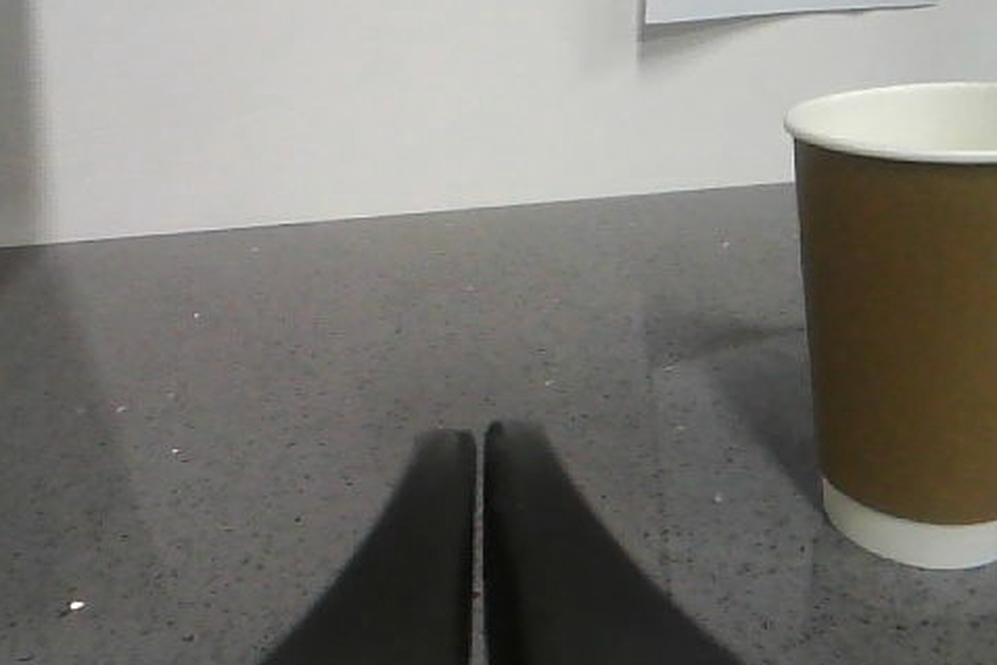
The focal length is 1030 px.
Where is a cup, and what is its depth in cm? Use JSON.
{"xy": [949, 320], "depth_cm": 28.3}
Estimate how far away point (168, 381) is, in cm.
45.8
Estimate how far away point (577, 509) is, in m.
0.10
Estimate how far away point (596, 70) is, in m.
0.68
